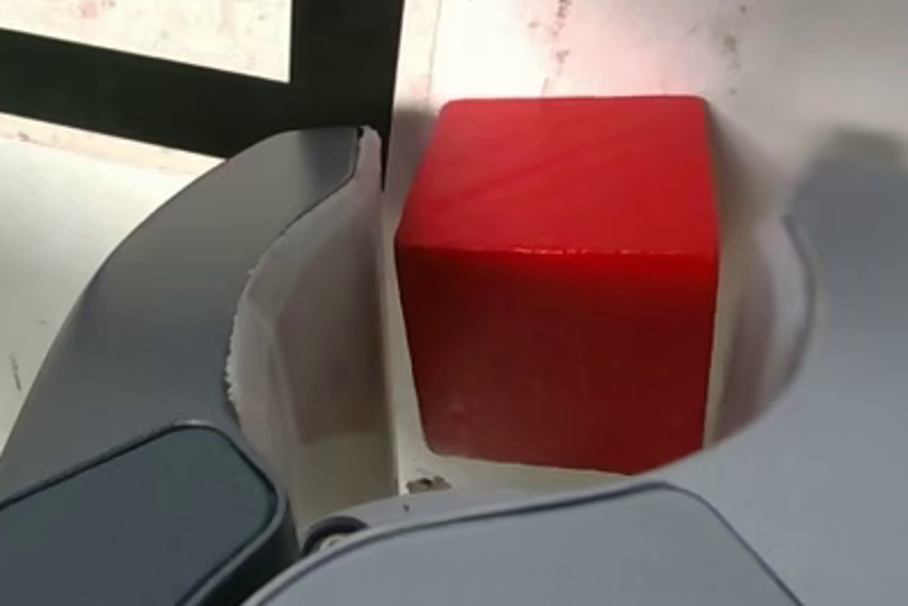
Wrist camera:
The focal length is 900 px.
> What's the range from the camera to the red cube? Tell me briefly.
The red cube sits 4.3 inches from the camera.
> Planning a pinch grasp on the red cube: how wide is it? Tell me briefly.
Measured across, the red cube comes to 1.5 inches.
